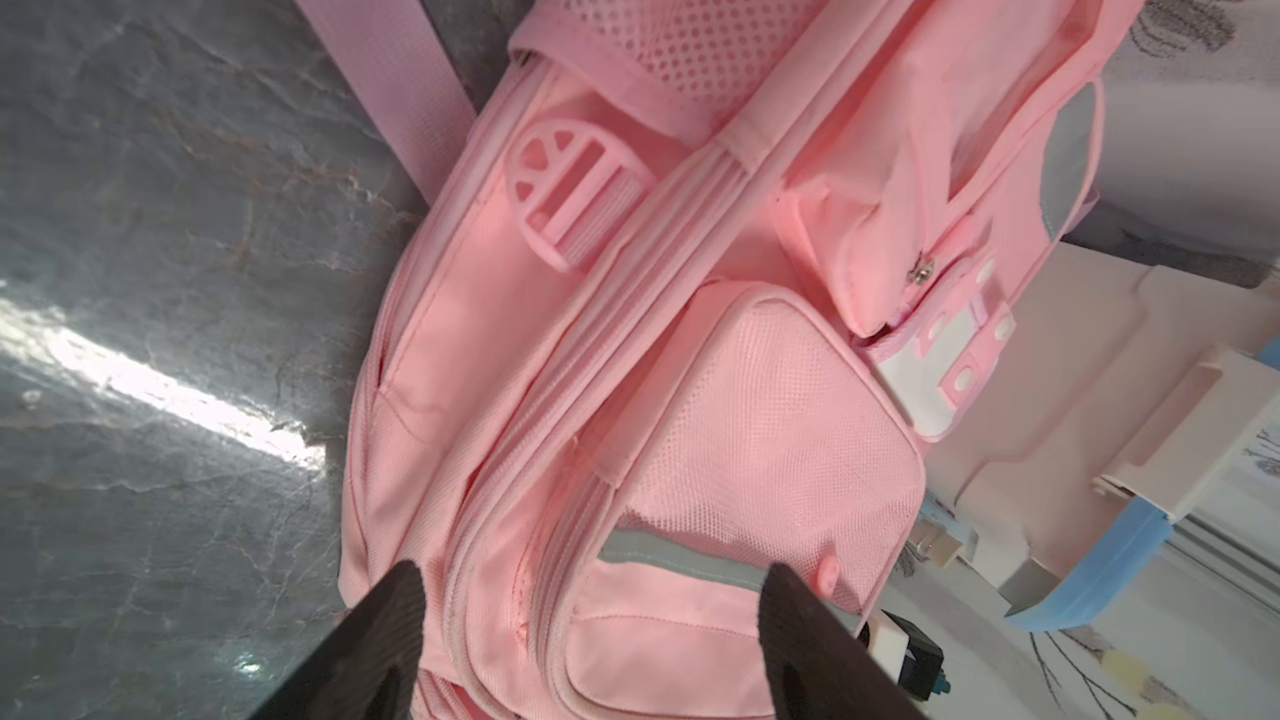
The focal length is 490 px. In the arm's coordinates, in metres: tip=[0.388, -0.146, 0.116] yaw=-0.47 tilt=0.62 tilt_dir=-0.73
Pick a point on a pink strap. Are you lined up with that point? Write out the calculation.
Pink strap: pixel (356, 18)
Where the gripper would land if lowered vertically: (476, 427)
Offset right in the picture ≈ 0.006 m, after correcting for the viewing angle (in raw pixels, the point is left of the landing spot)
Offset up in the picture ≈ 0.081 m
Picture right, in the arm's axes = (cos(yaw), sin(yaw)) = (cos(-0.47), sin(-0.47)) = (0.892, -0.453)
Picture up, in the arm's axes = (-sin(yaw), cos(yaw)) = (0.453, 0.892)
Move = offset right × picture right + offset up × picture up = 0.006 × (0.892, -0.453) + 0.081 × (0.453, 0.892) = (0.042, 0.070) m
Target = tip + move = (0.388, -0.146) + (0.042, 0.070) = (0.430, -0.076) m
Length of the move = √(0.042² + 0.070²) = 0.082 m
Lined up (within 0.02 m)? 0.082 ≥ 0.02, so no
